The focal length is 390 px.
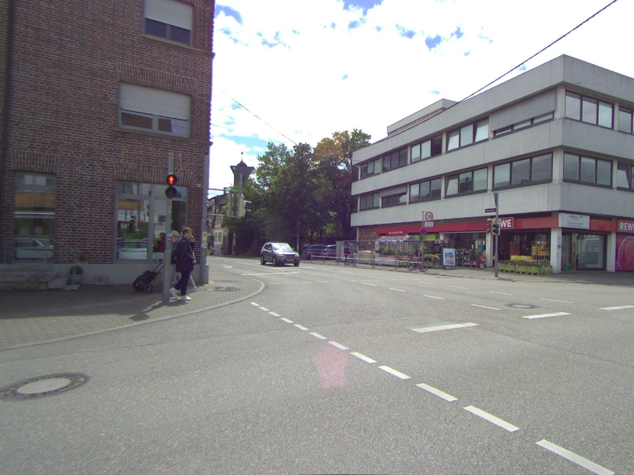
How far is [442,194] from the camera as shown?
1265 inches

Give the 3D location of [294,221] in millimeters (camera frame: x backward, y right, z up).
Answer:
(-50570, -2764, 1998)

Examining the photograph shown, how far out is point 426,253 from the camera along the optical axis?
91.2 ft

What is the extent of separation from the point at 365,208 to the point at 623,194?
2443 centimetres

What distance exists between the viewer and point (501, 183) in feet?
86.3

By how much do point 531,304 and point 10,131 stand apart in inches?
570

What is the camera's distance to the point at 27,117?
1154 cm

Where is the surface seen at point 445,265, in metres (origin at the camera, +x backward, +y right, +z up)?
(-26.26, 8.89, -1.85)

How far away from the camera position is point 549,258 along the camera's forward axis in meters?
22.6

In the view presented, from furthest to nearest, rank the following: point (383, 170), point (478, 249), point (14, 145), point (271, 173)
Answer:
point (271, 173) > point (383, 170) > point (478, 249) > point (14, 145)

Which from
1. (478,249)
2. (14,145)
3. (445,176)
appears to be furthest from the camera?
(445,176)

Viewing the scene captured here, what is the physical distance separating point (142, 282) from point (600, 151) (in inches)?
1061

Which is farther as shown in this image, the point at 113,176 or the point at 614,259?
the point at 614,259

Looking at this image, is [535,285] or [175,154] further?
[535,285]

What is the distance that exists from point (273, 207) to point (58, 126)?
3644 centimetres

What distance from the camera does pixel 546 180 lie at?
23.0 m

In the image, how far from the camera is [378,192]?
42034mm

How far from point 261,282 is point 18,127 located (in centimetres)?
805

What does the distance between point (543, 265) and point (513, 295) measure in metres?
13.7

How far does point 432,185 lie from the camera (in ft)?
126

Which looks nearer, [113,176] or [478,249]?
[113,176]

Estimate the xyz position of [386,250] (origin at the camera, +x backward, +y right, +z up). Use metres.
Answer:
(-30.79, 5.59, -1.01)

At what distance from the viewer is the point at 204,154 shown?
13.2 meters
